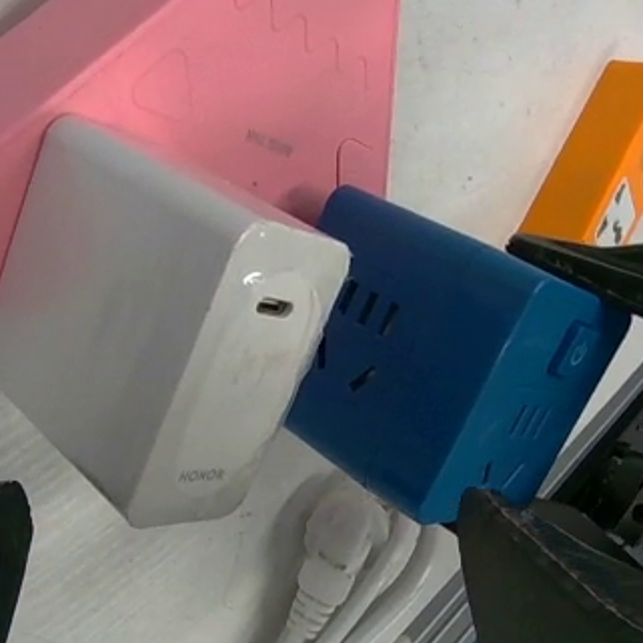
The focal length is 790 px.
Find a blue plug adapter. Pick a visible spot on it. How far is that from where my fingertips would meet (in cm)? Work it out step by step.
Where the fingertips would meet: pixel (241, 504), depth ≈ 14.9 cm
Blue plug adapter: pixel (455, 373), depth ≈ 16.2 cm
Ahead = object depth - fingertip depth = 16.2 - 14.9 = 1.3 cm
Right of the fingertips ≈ 4.4 cm
Down from the fingertips ≈ -2.6 cm
Distance = √(ahead² + right² + down²) = √(1.3² + 4.4² + (-2.6)²) = 5.3 cm
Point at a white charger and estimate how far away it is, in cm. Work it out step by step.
Position in the image: (161, 307)
Edge pixels: (80, 468), (210, 177)
Apparent size = √((210 - 80)² + (468 - 177)²) = 319 px
Real size ≈ 5.6 cm
Distance = focal length · real size / apparent size = 790 · 5.6 / 319 = 13.9 cm
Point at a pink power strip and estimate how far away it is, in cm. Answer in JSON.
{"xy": [229, 47], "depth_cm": 16.0}
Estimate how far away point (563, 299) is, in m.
0.16
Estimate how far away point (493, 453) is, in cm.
17.5
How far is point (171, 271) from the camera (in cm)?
12.4
